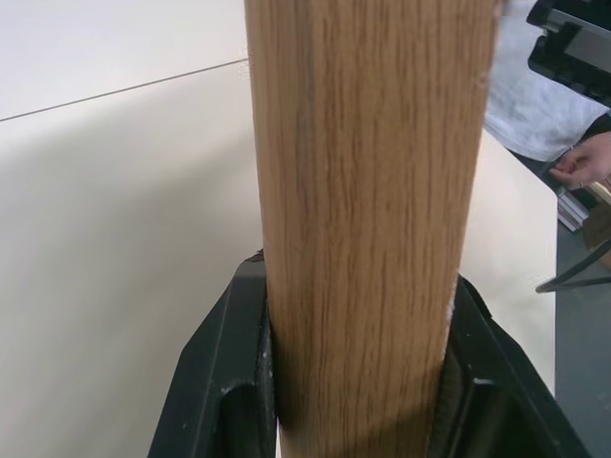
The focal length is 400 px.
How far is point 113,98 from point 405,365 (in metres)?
0.32

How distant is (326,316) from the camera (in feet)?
0.20

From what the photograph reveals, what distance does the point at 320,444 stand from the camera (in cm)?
7.0

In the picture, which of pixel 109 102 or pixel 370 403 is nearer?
pixel 370 403

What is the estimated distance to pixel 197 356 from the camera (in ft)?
0.20

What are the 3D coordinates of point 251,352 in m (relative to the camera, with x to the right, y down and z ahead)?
(-0.008, 0.019, 0.061)

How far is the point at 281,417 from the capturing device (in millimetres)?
74

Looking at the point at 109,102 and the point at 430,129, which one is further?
the point at 109,102

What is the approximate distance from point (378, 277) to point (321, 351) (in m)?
0.01

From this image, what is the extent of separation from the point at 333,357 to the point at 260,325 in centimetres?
1.3

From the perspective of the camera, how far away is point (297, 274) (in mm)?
60

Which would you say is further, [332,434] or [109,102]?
[109,102]

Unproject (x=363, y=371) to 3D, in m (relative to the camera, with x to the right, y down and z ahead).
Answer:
(0.009, 0.023, 0.063)

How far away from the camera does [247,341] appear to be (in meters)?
0.06

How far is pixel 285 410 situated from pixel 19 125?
0.28 m

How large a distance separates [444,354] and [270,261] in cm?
3.2

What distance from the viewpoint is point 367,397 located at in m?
0.06

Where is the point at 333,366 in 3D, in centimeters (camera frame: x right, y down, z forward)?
(0.4, 2.2, 6.3)

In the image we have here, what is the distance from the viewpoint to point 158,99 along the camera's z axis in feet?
1.09

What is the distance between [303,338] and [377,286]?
0.01 m

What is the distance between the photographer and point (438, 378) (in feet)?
0.21
